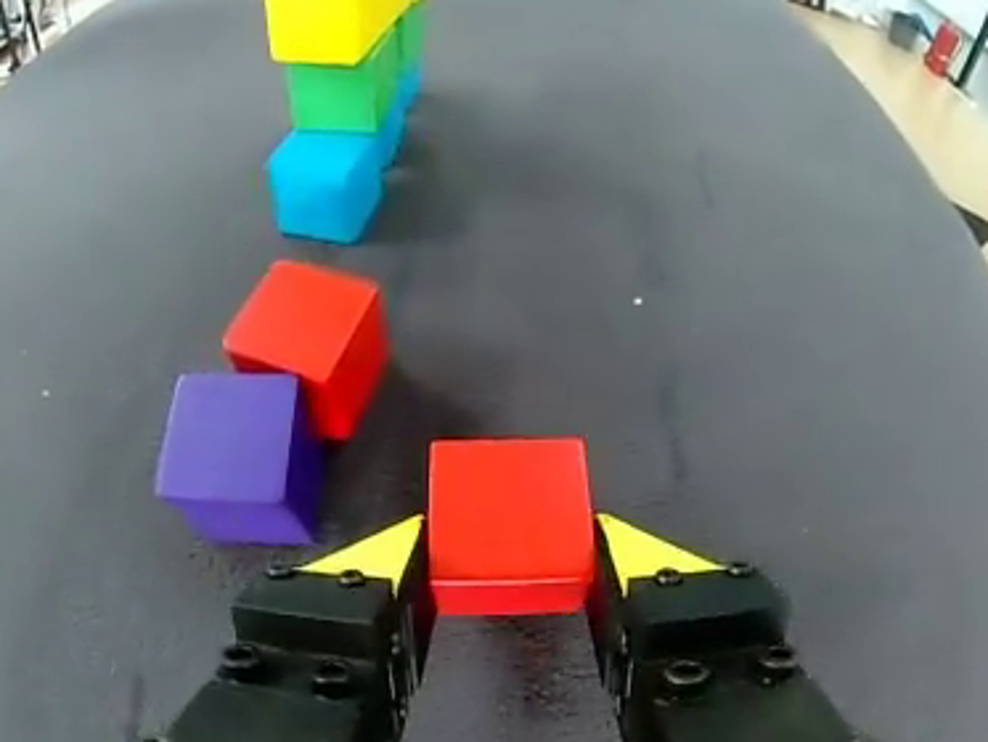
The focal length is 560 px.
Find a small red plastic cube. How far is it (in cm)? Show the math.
Location: (509, 531)
Edge pixels: (427, 528), (592, 528)
Apparent span = 592 − 427 = 165 px
Real span ≈ 3.0 cm
Distance = focal length × real span / apparent span = 560 × 3.0 / 165 = 10.2 cm
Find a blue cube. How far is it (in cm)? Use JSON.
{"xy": [329, 173], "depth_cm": 16.3}
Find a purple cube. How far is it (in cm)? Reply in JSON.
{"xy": [239, 465], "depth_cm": 10.0}
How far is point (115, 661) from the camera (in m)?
0.089
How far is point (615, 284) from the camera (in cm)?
18.7
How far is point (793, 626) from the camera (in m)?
0.119
